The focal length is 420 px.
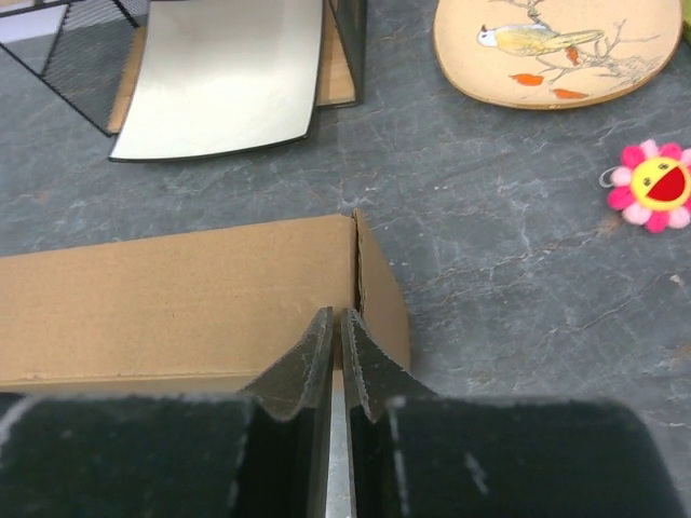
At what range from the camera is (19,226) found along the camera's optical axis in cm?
47.4

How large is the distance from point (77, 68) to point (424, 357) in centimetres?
57.0

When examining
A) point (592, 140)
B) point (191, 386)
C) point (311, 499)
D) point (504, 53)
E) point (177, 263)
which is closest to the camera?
point (311, 499)

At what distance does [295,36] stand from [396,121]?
14.2 centimetres

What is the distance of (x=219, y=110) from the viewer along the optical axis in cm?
41.8

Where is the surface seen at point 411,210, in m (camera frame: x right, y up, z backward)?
(0.058, 0.042, -0.361)

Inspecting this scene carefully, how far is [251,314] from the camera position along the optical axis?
16.0 cm

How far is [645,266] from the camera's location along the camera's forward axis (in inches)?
11.87

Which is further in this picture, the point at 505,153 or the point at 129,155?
the point at 129,155

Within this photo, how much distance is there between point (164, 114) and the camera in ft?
1.418

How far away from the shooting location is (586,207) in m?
0.326

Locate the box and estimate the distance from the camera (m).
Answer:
(185, 297), 0.169 m

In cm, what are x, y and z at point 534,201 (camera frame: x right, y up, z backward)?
(15.4, 4.7, -33.8)

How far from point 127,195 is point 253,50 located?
0.666ft

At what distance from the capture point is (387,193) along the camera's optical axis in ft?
1.221

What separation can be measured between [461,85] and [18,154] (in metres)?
0.527

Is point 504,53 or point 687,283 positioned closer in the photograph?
point 687,283

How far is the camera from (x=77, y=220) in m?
0.454
